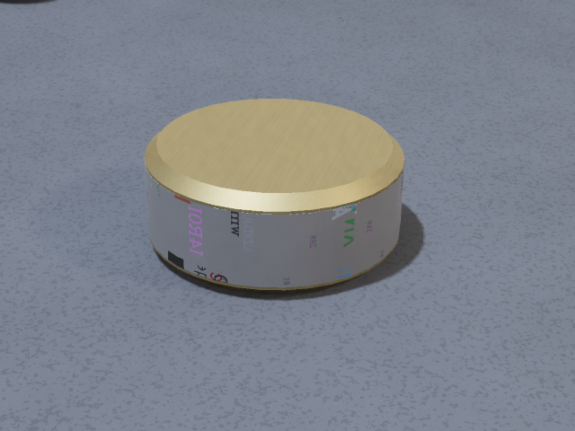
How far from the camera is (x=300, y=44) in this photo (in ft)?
1.796

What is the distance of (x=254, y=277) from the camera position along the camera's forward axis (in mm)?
323

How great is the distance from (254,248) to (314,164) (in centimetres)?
3.4

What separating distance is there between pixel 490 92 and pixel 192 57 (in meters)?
0.146

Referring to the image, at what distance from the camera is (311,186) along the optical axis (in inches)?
12.54

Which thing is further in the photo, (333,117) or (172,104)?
(172,104)

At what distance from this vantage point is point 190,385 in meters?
0.288

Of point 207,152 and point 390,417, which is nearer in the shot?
point 390,417

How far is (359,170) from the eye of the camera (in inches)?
12.97

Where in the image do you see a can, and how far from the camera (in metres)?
[274, 195], 0.314 metres

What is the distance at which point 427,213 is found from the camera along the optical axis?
1.250 feet

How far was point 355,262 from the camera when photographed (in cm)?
33.0

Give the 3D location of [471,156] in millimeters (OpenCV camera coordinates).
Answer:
(73, -23, 426)

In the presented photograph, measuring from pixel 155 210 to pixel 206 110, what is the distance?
0.050 metres

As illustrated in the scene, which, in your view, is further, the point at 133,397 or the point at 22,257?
the point at 22,257

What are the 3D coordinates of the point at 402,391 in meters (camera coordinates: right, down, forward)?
(0.031, 0.047, 0.287)

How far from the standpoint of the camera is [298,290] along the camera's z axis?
12.88 inches
